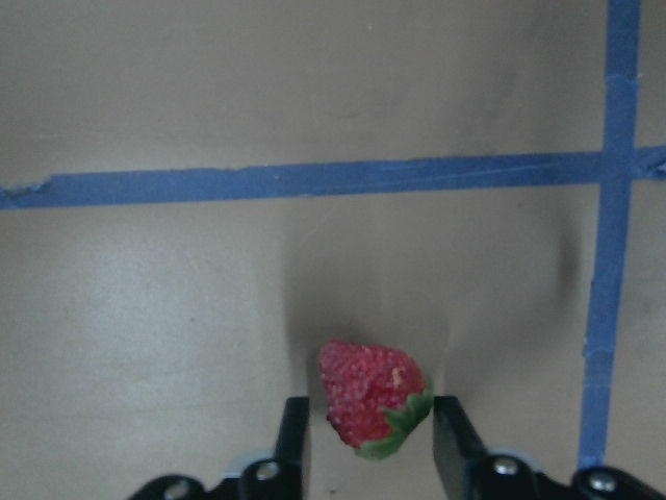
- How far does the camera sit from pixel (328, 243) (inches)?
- 6.0 inches
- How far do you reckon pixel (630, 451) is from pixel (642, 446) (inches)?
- 0.2 inches
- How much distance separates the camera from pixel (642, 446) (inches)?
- 6.7 inches
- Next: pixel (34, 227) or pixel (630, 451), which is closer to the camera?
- Pixel (34, 227)
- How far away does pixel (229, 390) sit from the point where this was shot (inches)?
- 6.3 inches
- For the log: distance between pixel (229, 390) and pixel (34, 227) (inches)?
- 3.1 inches
